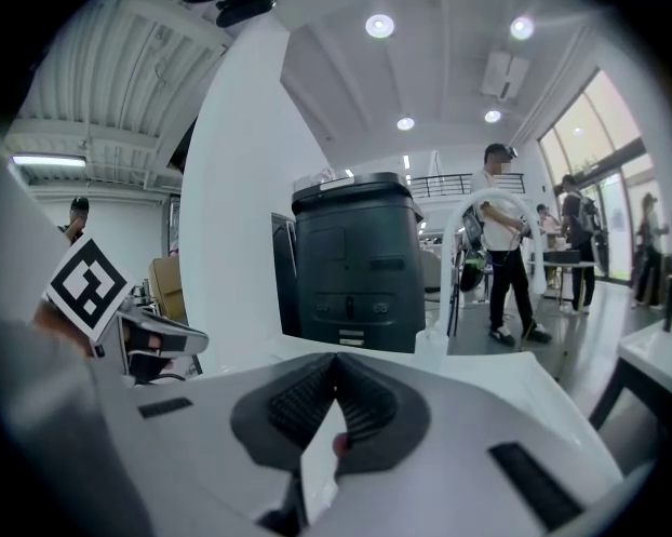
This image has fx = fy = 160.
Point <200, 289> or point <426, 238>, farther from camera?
point <426, 238>
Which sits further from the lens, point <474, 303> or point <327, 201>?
point <474, 303>
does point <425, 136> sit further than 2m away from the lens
yes
